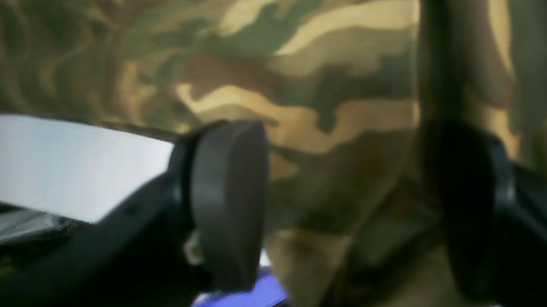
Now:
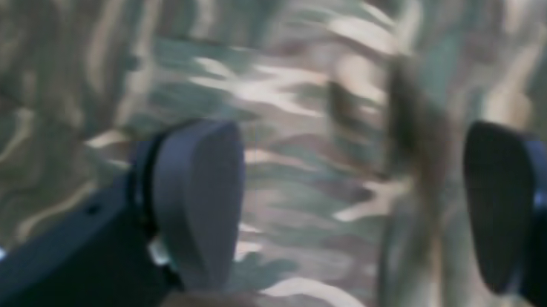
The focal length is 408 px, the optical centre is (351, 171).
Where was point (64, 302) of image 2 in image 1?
on the gripper
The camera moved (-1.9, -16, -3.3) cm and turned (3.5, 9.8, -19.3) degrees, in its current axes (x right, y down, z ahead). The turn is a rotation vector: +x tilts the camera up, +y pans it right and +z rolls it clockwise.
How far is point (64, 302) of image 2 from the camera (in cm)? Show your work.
Same point in image 1: it moves with the camera, so can't triangulate
Estimated depth ≈ 5.9 cm
